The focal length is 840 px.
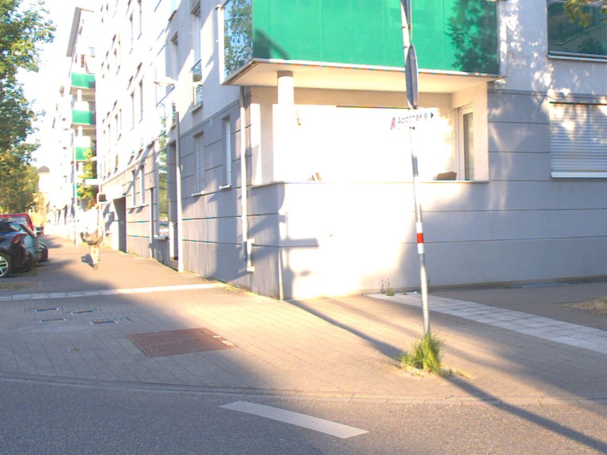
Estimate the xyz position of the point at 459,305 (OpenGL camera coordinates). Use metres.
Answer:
(2.21, -1.05, -11.82)

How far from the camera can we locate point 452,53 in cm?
1379

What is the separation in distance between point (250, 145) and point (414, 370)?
8096 millimetres

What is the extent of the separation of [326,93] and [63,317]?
586 centimetres

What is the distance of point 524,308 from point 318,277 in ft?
11.7

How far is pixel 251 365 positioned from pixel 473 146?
354 inches

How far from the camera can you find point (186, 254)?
70.7ft

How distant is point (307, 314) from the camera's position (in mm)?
11463

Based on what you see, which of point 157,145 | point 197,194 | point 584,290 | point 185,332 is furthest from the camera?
point 157,145

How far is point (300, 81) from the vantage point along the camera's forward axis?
1447 centimetres

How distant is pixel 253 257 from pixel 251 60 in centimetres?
348

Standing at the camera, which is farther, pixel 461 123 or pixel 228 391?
pixel 461 123

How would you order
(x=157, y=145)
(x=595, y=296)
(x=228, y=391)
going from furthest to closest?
(x=157, y=145) → (x=595, y=296) → (x=228, y=391)

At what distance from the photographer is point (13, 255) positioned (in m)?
22.3

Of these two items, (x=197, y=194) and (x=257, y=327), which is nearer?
(x=257, y=327)

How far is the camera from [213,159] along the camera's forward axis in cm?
1836

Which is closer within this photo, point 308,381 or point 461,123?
point 308,381

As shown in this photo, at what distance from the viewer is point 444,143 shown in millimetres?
15948

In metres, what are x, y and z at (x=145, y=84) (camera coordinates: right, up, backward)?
(-5.35, 4.66, -29.06)

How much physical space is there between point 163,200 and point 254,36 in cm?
1417

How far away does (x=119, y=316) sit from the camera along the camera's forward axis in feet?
40.8

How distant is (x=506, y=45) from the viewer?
14189 millimetres

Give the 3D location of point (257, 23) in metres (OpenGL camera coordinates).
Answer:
(-0.68, 2.89, -12.55)
